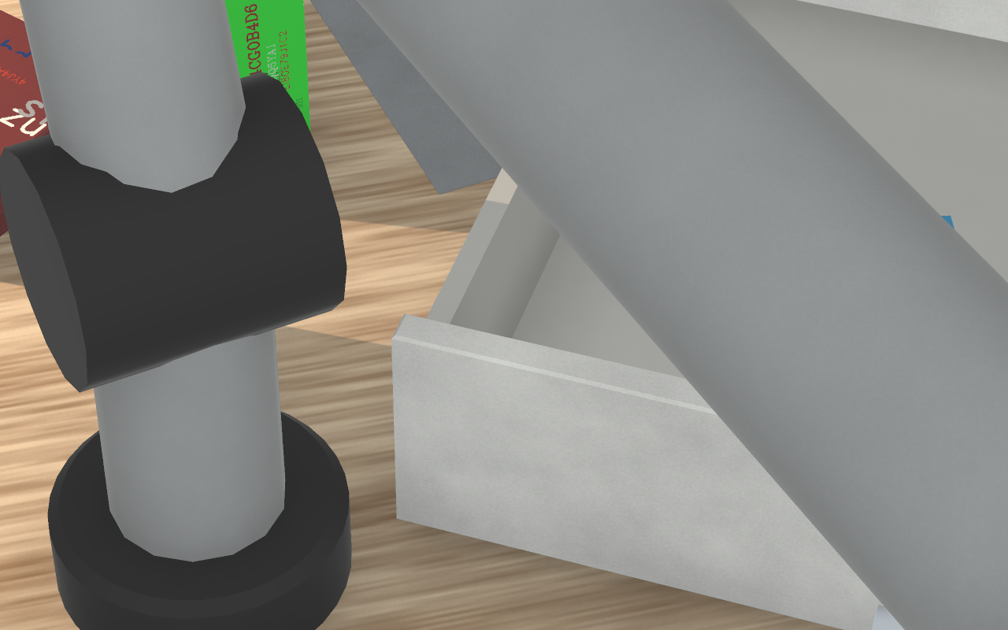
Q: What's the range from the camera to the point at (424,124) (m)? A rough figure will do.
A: 1.10 m.
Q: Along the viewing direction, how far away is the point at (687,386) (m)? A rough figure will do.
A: 0.86 m.
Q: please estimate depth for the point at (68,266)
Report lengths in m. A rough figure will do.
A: 0.78 m.
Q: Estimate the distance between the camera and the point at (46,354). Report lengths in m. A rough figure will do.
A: 1.00 m.
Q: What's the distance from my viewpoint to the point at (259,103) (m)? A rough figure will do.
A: 0.81 m.
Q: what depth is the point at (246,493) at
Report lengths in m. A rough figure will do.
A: 0.88 m.
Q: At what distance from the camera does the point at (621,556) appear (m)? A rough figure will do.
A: 0.91 m.
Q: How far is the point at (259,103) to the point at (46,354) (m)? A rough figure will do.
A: 0.22 m.
